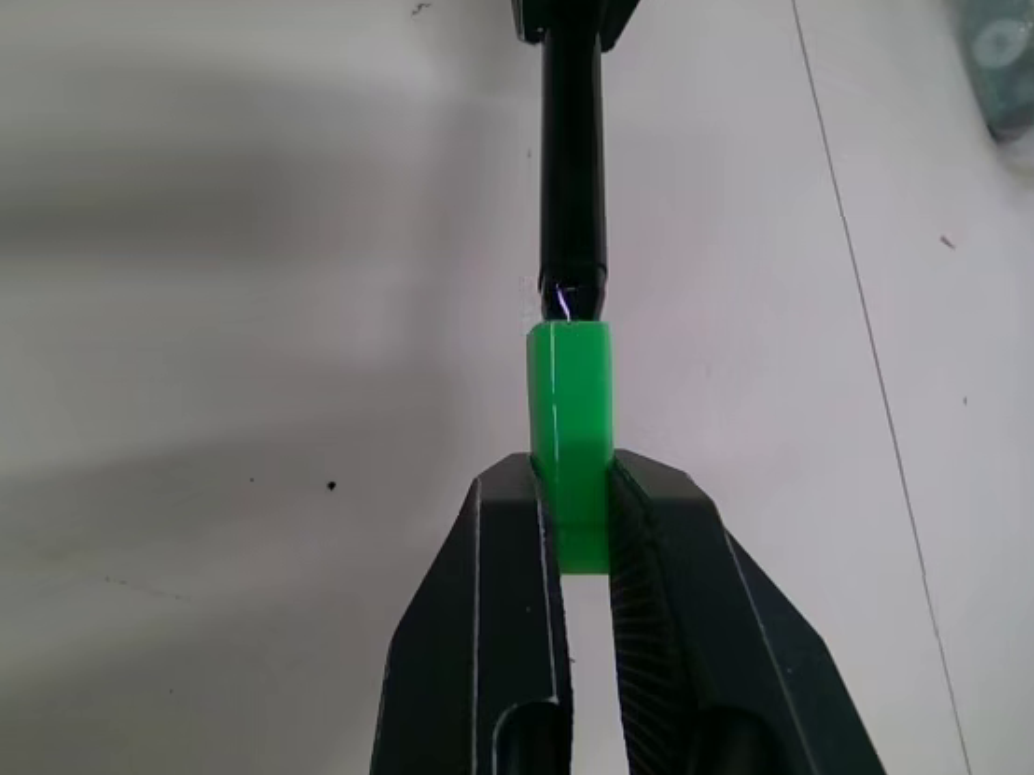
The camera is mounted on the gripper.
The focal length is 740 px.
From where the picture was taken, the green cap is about 9.8 centimetres away.
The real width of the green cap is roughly 1.1 centimetres.
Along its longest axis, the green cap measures 3.4 centimetres.
